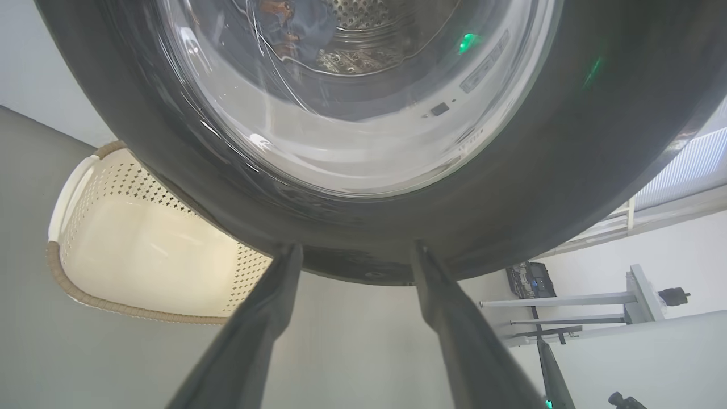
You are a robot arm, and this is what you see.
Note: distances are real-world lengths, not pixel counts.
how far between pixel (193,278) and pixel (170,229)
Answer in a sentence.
The Euclidean distance from pixel (193,278) to pixel (170,229) measures 3.8 in.
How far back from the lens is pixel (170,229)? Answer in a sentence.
Pixel (170,229) sits 19.1 in from the camera.
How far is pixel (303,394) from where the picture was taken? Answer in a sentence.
Pixel (303,394) is at a depth of 21.1 in.
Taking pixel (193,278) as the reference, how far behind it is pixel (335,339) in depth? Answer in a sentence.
In this image, pixel (335,339) is behind pixel (193,278) by roughly 6.6 in.
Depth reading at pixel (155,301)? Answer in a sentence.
As far as I can tell, pixel (155,301) is 16.8 in from the camera.
